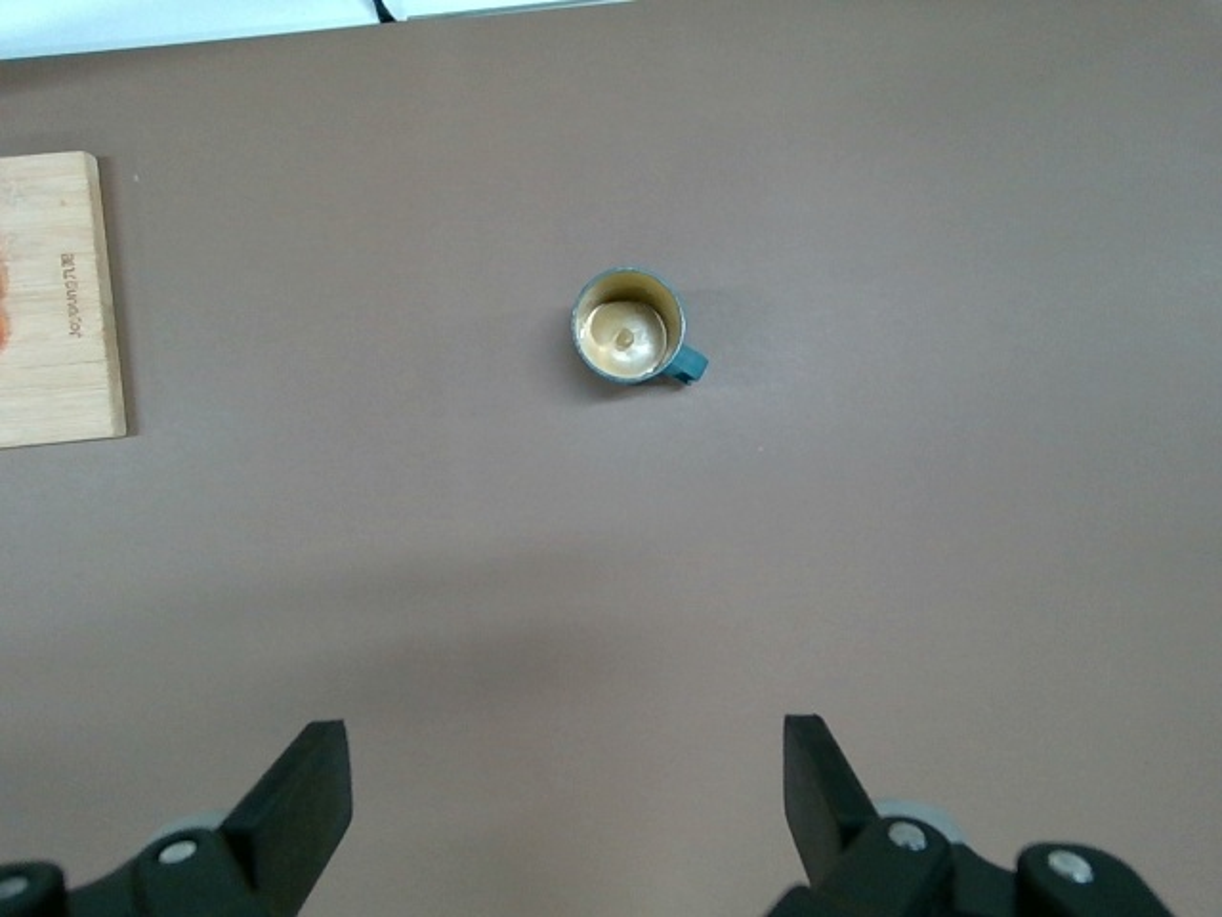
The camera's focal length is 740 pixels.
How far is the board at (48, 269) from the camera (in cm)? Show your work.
Real size: about 23.9 cm
Endpoints: (38, 154), (63, 440)
Size in pixels = sqrt((63 - 38)^2 + (440 - 154)^2) = 287 px
Distance from the camera = focal length * real size / size in pixels = 740 * 23.9 / 287 = 61.6 cm
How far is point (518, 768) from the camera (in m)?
0.64
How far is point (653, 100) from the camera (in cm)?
62.2
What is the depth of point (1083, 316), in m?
0.63
